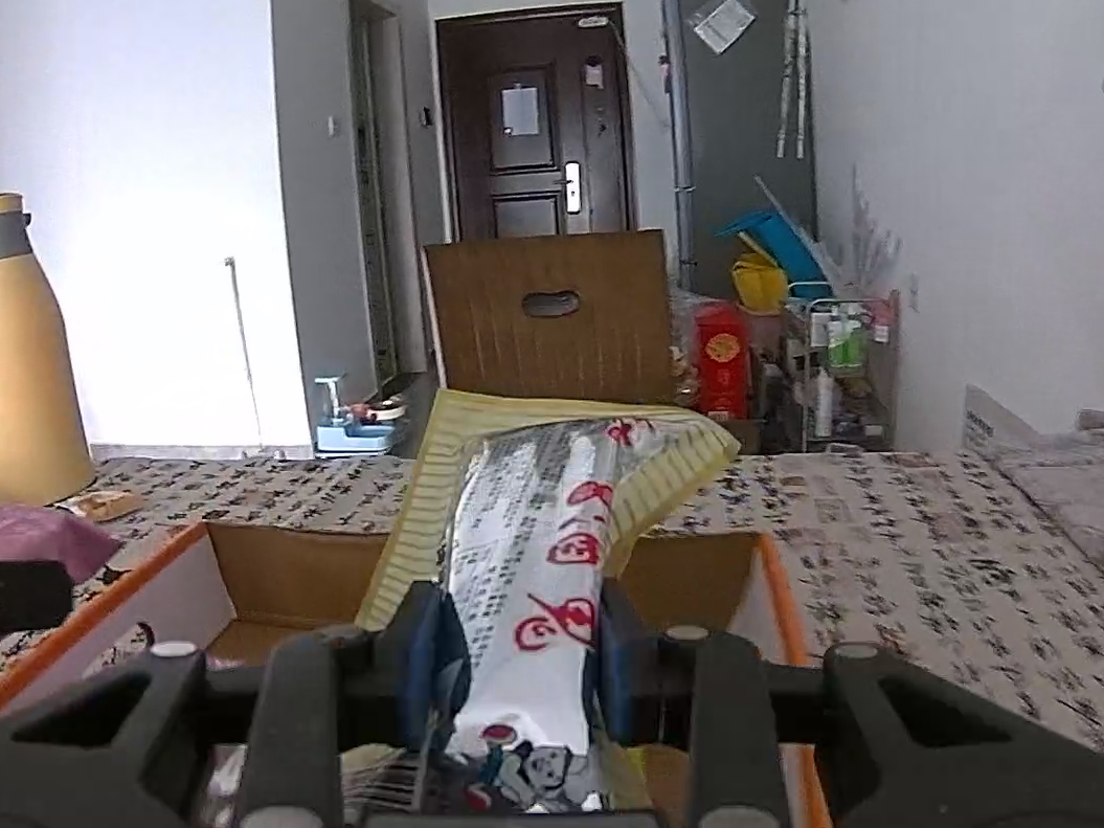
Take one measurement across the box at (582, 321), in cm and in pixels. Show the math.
Actual size ≈ 37.6 cm
Endpoints: (435, 331), (669, 316)
Size in pixels = √((669 − 435)² + (331 − 316)²) = 234 px
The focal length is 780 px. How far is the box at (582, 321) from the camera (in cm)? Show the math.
Distance = focal length × actual size / size in pixels = 780 × 37.6 / 234 = 125.3 cm
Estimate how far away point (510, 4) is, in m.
4.31
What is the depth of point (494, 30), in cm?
441.0
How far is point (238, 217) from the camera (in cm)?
274.3
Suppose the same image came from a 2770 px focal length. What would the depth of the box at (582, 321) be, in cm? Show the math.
Distance = focal length × actual size / size in pixels = 2770 × 37.6 / 234 = 445.1 cm
